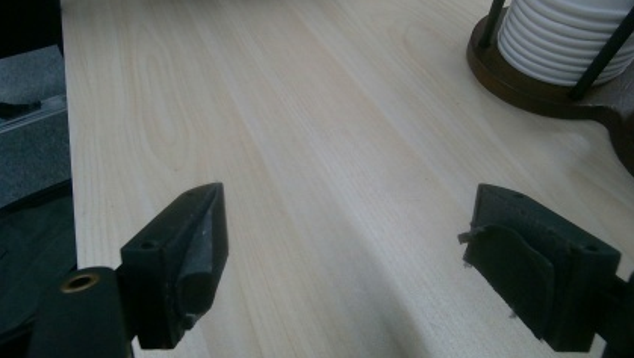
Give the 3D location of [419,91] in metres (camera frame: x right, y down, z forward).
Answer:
(0.068, -0.058, 0.219)

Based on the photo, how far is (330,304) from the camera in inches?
5.90

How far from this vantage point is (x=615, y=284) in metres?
0.064

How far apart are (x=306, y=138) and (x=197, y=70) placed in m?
0.110

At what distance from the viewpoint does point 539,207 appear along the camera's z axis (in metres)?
0.079

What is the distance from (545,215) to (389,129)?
0.439 feet

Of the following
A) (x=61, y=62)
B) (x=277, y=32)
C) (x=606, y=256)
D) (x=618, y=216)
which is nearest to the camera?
(x=606, y=256)

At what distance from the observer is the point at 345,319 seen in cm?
14.6

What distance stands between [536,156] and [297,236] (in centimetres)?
14.1

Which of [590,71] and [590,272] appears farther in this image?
[590,71]

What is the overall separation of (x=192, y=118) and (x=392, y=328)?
0.175m

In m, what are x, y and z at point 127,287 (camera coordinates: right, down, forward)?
(-0.037, 0.022, 0.064)

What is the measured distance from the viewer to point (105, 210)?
185 mm

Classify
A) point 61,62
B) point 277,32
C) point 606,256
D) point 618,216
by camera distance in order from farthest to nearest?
1. point 61,62
2. point 277,32
3. point 618,216
4. point 606,256

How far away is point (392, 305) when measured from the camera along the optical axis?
5.80 inches

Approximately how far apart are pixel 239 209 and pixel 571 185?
7.00 inches

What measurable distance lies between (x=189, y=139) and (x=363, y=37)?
153 mm

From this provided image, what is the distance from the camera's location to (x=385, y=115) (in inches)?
8.24

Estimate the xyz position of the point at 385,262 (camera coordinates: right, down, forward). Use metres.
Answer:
(0.033, 0.040, 0.159)

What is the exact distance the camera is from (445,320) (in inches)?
5.61

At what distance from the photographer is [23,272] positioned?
272 millimetres

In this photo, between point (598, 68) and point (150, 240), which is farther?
point (598, 68)
